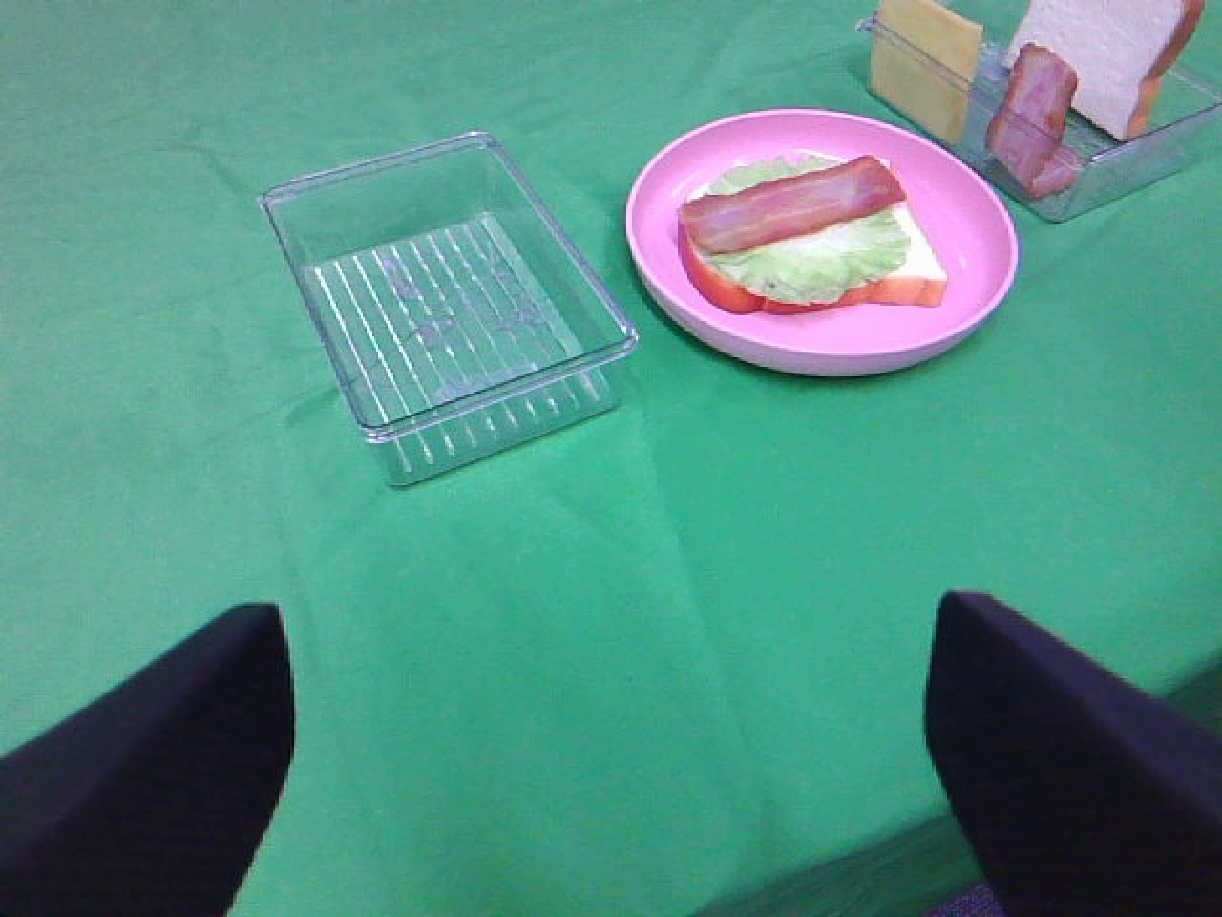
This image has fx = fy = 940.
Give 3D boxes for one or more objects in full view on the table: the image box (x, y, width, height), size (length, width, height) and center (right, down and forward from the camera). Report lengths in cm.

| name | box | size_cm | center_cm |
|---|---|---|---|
| clear plastic tray | [262, 132, 376, 353] | [19.2, 13.2, 5.1] | [-8.4, -8.5, 48.4] |

